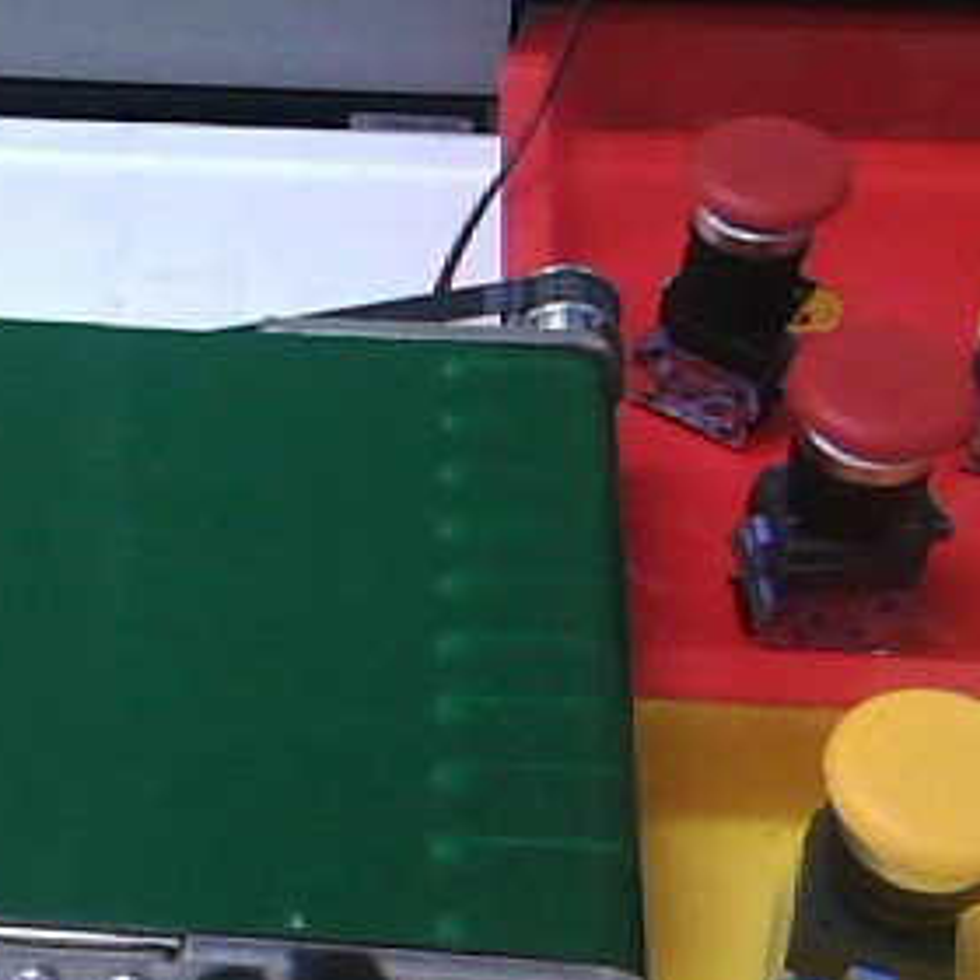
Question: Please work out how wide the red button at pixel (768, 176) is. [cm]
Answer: 3.6

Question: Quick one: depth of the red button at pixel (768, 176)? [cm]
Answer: 39.5

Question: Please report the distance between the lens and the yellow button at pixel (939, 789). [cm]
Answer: 29.2

